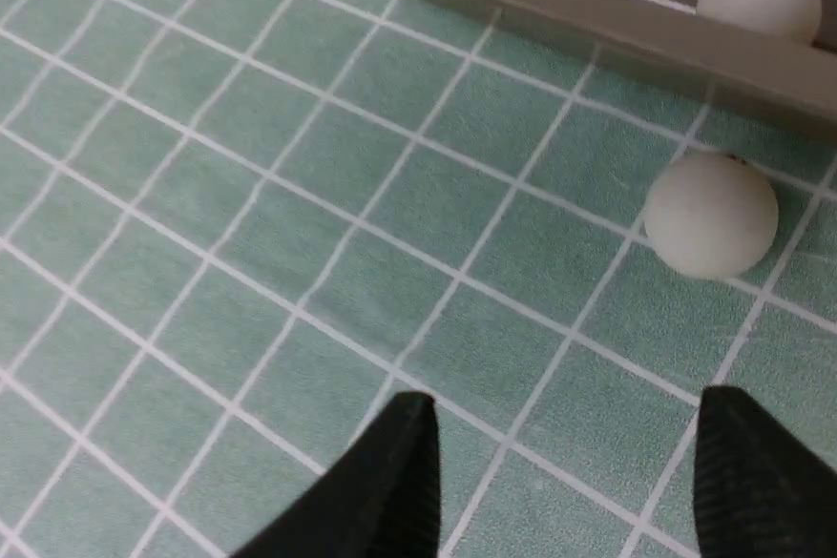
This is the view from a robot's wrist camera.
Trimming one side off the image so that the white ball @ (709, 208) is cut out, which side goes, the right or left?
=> right
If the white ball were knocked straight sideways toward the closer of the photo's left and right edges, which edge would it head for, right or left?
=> right
